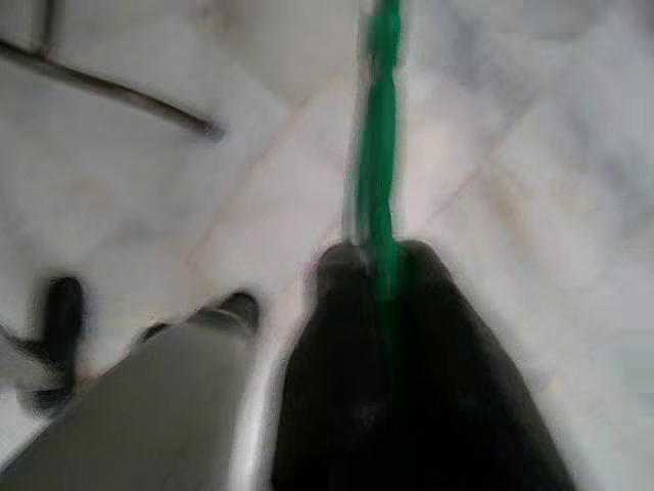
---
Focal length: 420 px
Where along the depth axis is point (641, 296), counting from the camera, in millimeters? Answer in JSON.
{"value_mm": 727}
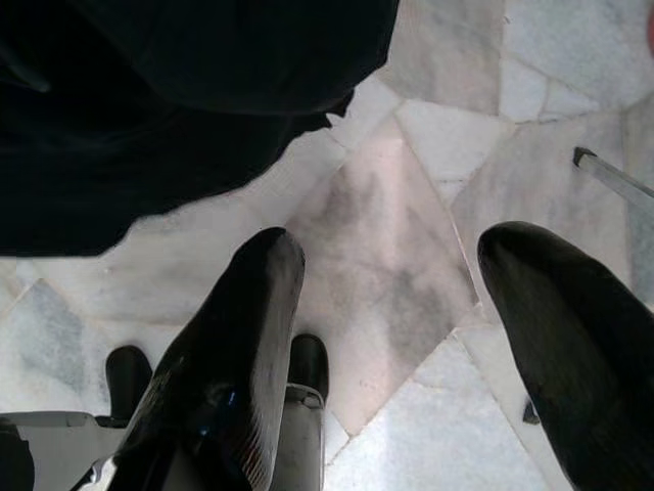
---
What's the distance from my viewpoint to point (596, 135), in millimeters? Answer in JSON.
{"value_mm": 680}
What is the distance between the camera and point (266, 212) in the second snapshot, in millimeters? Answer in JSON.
{"value_mm": 676}
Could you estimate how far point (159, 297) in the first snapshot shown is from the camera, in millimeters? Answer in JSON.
{"value_mm": 633}
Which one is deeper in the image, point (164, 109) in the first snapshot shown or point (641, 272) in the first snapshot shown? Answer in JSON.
{"value": "point (641, 272) in the first snapshot shown"}
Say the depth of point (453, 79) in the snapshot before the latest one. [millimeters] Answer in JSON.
{"value_mm": 687}
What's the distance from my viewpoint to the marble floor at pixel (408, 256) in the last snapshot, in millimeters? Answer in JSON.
{"value_mm": 664}
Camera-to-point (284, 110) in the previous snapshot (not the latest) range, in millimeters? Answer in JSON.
{"value_mm": 659}
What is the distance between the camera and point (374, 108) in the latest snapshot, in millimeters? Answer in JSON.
{"value_mm": 689}
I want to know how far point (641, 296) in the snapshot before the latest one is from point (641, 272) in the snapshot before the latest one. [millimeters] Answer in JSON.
{"value_mm": 42}
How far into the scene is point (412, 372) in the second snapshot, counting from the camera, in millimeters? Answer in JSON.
{"value_mm": 646}
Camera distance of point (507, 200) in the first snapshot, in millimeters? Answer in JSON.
{"value_mm": 685}
